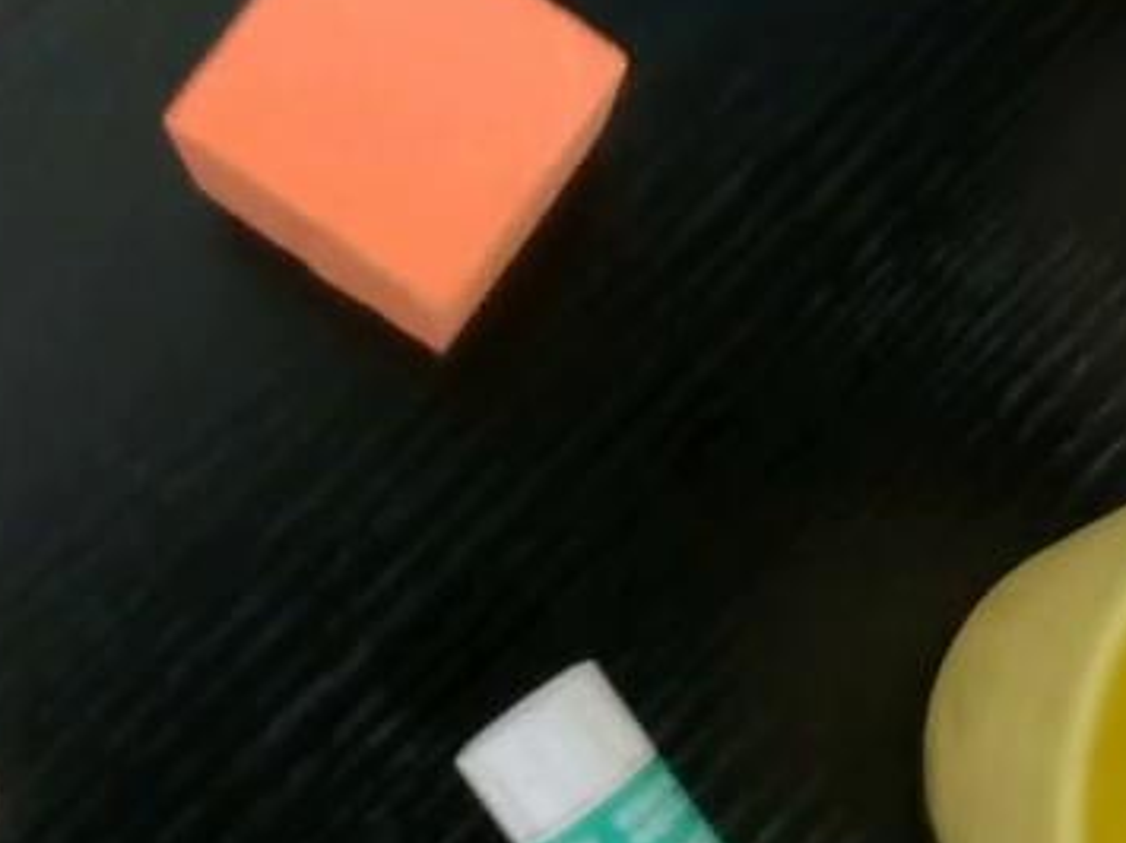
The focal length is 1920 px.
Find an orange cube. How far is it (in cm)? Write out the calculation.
Pixel: (401, 102)
Opposite edges: (249, 5), (541, 213)
Span in the image = sqrt((541 - 249)^2 + (213 - 5)^2) = 359 px
Physical span ≈ 4.2 cm
Distance from the camera = focal length * physical span / span in the image = 1920 * 4.2 / 359 = 22.5 cm
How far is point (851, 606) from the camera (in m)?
0.27
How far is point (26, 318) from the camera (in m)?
0.26
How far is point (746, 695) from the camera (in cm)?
26.1
